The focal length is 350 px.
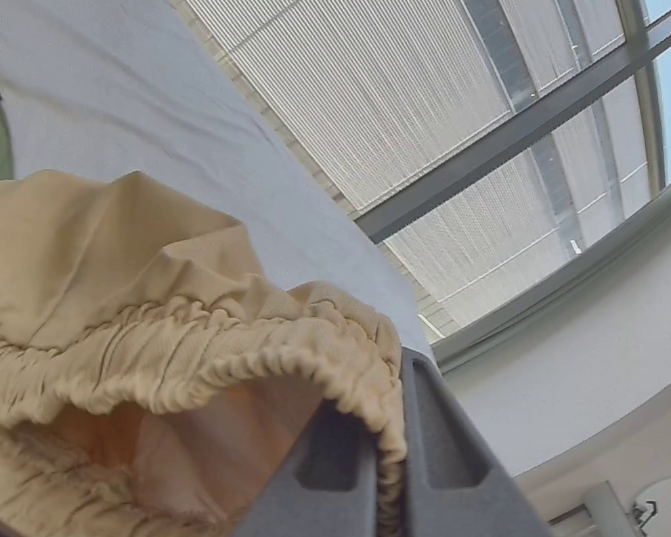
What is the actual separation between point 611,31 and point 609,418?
194.2 centimetres

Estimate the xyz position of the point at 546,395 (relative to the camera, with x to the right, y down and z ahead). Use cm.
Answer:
(110.6, 74.9, 172.1)

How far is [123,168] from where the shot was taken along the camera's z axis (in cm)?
48.5

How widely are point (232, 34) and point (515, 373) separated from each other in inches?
85.61

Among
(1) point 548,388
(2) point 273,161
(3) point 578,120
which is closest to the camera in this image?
(2) point 273,161

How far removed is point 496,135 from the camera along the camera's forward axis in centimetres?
138.2

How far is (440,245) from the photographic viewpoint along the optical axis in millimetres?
1689

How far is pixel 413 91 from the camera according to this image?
124.7 cm

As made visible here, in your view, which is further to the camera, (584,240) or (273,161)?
(584,240)

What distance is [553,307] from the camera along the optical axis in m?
1.87

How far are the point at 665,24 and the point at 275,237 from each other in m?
2.06

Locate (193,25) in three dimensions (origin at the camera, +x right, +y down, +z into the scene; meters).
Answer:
(-0.525, -0.798, 0.982)

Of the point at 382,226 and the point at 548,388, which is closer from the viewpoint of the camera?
the point at 382,226

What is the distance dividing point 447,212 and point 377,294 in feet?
1.94

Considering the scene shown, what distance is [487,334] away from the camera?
6.434 ft

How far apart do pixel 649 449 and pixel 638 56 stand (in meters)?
2.30

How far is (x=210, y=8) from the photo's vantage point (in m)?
0.95

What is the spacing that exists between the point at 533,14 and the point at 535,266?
1403 mm

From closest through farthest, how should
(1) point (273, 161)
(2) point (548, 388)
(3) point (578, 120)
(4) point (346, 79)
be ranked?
1. (1) point (273, 161)
2. (4) point (346, 79)
3. (3) point (578, 120)
4. (2) point (548, 388)

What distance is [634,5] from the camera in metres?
0.92

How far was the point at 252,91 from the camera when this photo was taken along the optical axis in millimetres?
1184

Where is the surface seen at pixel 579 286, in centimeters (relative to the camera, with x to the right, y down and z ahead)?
(141.6, 17.6, 180.9)
